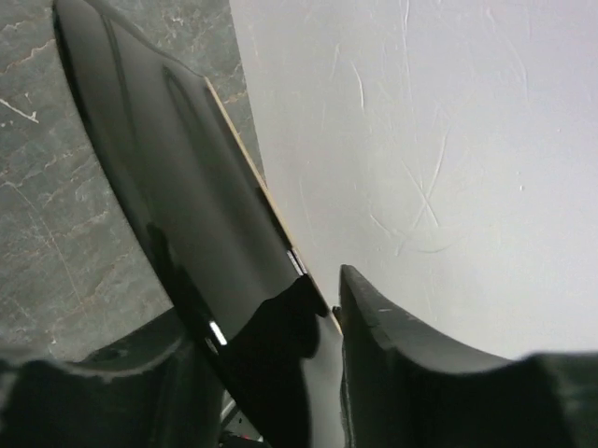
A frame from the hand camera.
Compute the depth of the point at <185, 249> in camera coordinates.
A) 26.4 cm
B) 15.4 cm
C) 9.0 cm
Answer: C)
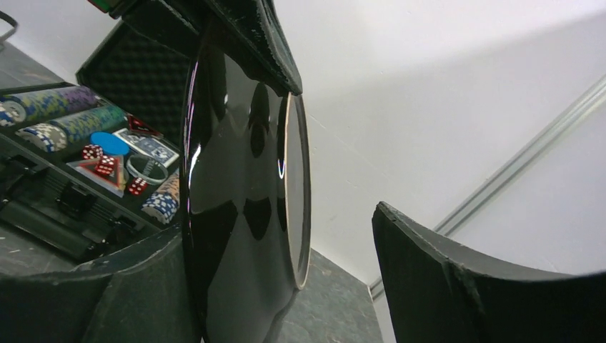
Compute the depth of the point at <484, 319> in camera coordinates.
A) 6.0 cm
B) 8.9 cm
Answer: A)
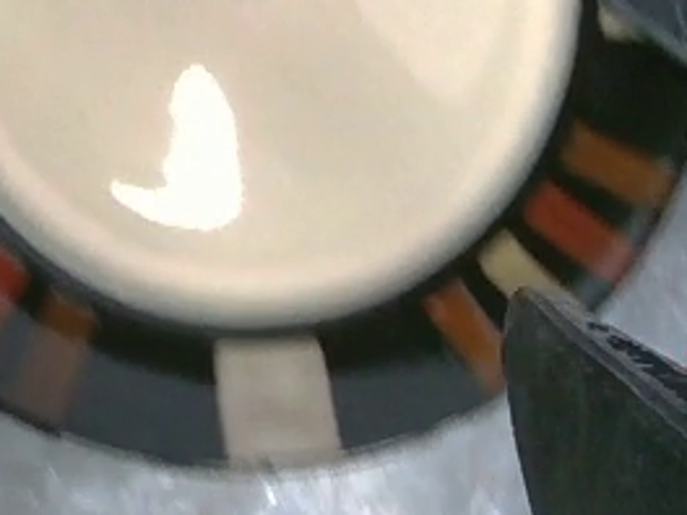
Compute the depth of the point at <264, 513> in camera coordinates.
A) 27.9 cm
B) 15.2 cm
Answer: A)
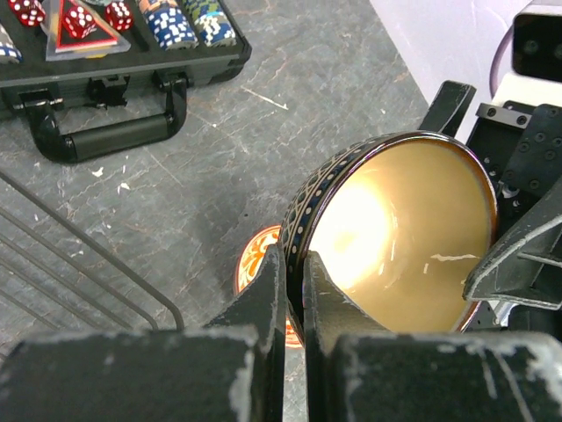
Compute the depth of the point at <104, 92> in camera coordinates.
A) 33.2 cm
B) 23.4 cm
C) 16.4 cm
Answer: A)
